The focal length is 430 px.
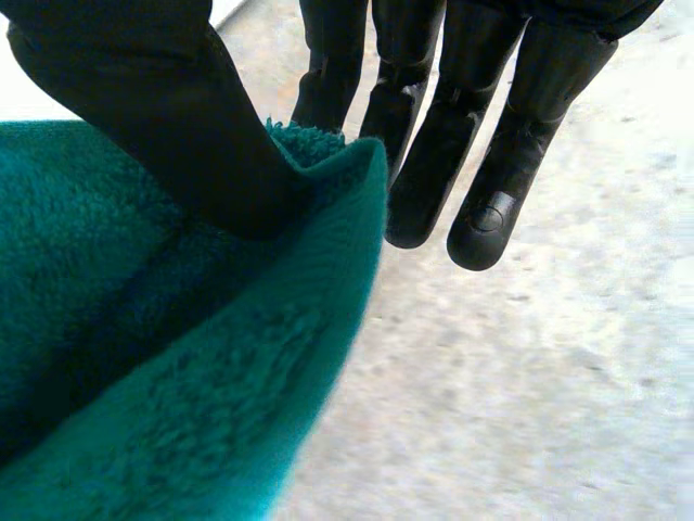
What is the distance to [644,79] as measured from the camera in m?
0.637

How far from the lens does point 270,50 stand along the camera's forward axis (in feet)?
2.655

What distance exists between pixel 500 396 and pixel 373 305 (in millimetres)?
216

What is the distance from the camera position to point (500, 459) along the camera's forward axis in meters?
0.563

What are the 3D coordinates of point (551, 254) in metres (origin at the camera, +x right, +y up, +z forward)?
(0.299, 0.003, 0.611)

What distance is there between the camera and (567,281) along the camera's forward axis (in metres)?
0.598

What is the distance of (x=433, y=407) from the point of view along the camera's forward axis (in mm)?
596

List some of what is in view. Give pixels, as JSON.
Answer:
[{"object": "towel", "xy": [163, 380]}]

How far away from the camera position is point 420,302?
2.084 ft

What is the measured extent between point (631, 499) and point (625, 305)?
241mm

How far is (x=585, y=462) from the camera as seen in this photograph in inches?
21.32

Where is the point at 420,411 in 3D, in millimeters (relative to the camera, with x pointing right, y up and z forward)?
(108, -217, 598)

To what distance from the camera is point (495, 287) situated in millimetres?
618

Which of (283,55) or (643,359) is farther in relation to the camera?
(283,55)

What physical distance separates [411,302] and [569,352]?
22.4cm

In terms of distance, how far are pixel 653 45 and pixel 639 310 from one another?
1.341ft
